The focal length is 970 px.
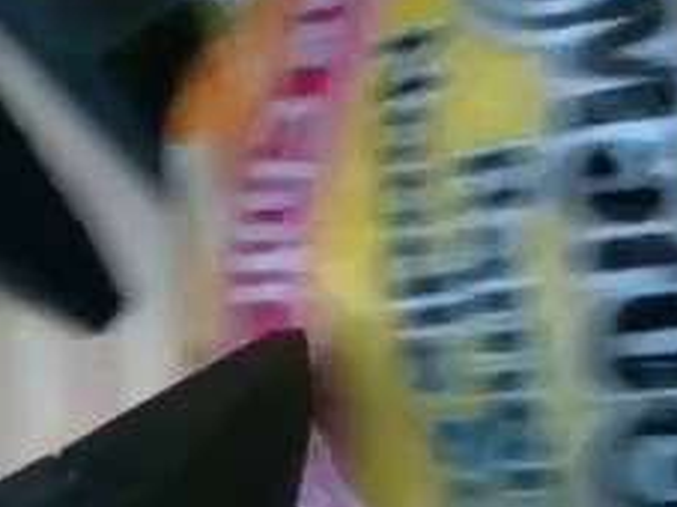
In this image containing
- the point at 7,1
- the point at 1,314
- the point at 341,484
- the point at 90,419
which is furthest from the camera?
the point at 1,314

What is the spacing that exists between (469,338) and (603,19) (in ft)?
0.112

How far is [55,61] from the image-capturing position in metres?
0.133

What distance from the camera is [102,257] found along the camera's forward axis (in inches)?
6.93

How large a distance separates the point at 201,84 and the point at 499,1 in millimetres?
47

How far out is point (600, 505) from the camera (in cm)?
8.9

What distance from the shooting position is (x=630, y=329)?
0.087 metres

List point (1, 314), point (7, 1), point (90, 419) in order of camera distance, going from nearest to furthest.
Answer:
point (7, 1)
point (90, 419)
point (1, 314)

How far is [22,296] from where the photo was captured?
168 mm

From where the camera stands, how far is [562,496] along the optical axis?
0.092m

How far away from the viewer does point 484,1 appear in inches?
3.83

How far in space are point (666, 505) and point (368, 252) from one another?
0.040 meters

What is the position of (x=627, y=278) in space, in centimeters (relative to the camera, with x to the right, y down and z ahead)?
(2.7, 0.2, 8.7)

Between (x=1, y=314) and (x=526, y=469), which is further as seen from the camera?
(x=1, y=314)

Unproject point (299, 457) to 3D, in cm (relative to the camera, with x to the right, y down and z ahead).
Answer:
(-0.3, 2.1, 10.2)

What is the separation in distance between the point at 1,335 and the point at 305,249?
6.04 inches

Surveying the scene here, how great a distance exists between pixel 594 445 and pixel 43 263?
10.7 centimetres

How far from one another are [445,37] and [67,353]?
14.5 cm

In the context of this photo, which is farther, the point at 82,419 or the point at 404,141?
the point at 82,419

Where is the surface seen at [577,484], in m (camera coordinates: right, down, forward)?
(0.023, 0.022, 0.091)

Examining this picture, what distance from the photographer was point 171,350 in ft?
0.627

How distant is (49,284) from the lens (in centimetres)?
16.8

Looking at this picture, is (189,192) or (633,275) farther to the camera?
(189,192)
